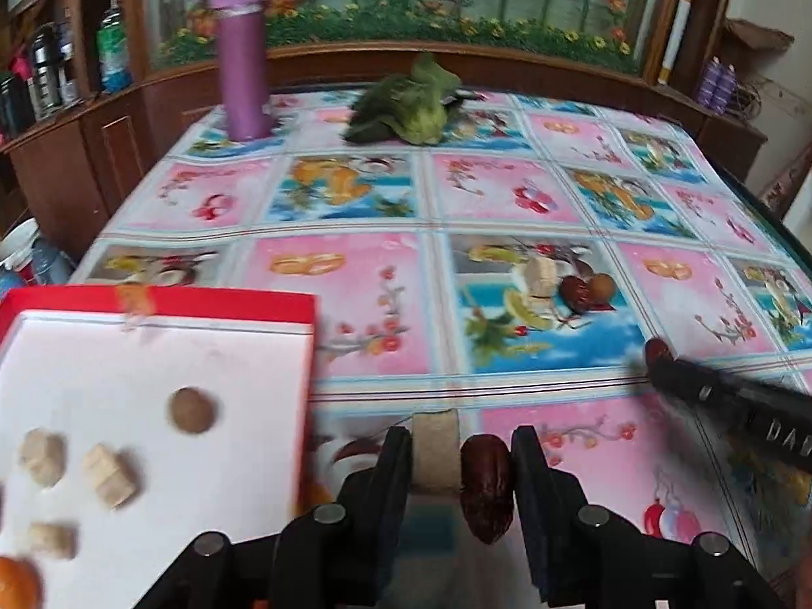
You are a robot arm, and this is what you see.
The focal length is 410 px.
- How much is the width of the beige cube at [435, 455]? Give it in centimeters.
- Best guess: 1.3 cm.
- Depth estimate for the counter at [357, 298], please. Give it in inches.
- About 9.6 in.
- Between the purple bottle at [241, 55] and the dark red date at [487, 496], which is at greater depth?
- Farther: the purple bottle
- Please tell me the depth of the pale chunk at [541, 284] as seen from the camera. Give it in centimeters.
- 27.1 cm from the camera.
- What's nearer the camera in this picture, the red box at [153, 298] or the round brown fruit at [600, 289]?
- It's the red box.
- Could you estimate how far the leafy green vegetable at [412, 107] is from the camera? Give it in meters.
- Looks like 0.361 m.
